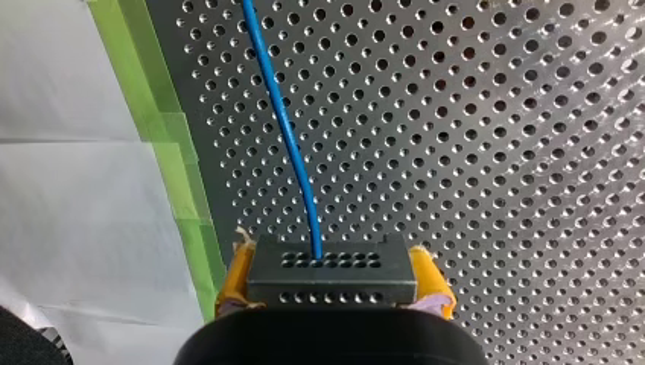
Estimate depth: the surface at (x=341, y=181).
That's 39.2 cm.
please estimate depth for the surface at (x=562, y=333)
Estimated at 41.8 cm.
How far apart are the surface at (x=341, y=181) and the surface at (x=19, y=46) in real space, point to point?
Approximately 30.5 cm.
